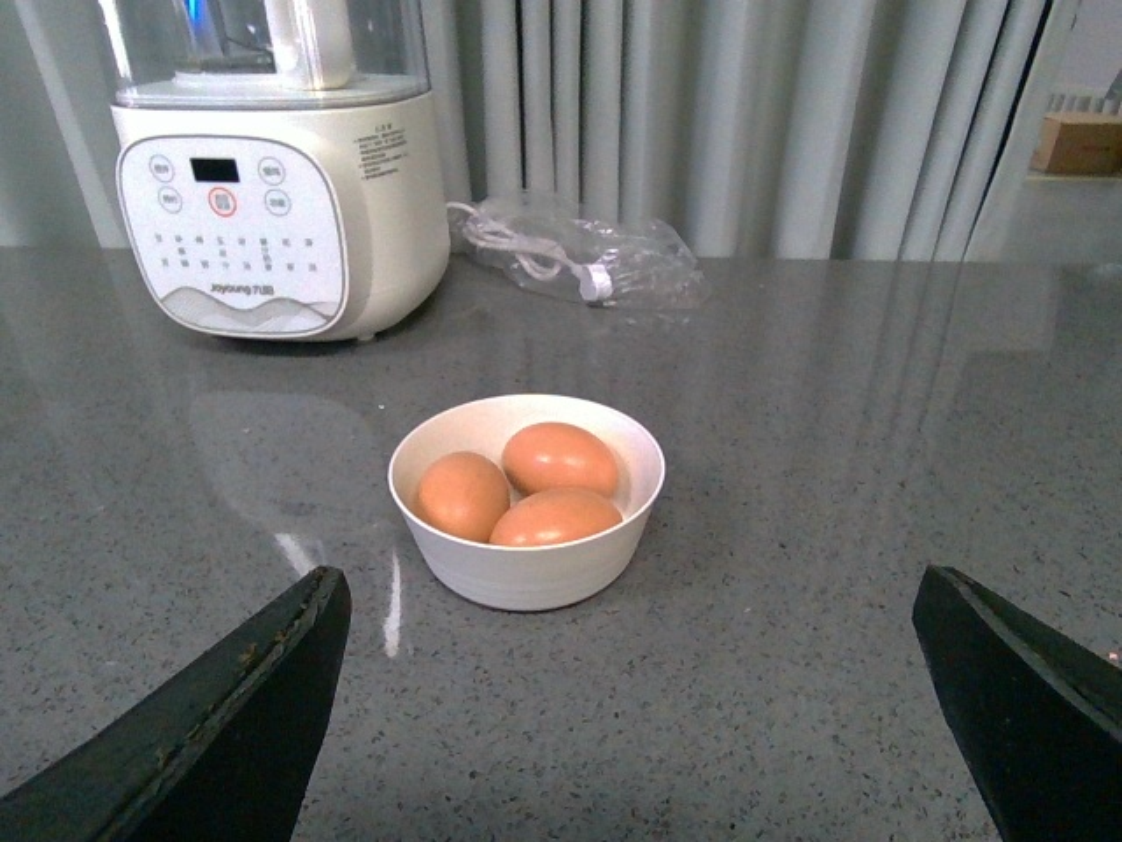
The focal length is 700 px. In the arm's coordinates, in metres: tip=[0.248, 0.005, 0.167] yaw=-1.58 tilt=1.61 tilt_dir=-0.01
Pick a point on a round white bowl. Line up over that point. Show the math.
Round white bowl: at (528, 569)
Going straight down, the gripper lands: below the image
Error right in the image ≈ -0.024 m
Error up in the image ≈ 0.129 m
Image right, in the arm's axes = (cos(yaw), sin(yaw)) = (cos(-1.58), sin(-1.58)) = (-0.009, -1.000)
Image up, in the arm's axes = (-sin(yaw), cos(yaw)) = (1.000, -0.009)
Move = error right × image right + error up × image up = -0.024 × (-0.009, -1.000) + 0.129 × (1.000, -0.009) = (0.129, 0.023) m
New position = tip + move = (0.248, 0.005) + (0.129, 0.023) = (0.377, 0.028) m
Distance to move = √(0.129² + 0.023²) = 0.131 m
Lined up before the move (within 0.02 m)? 0.131 ≥ 0.02, so no
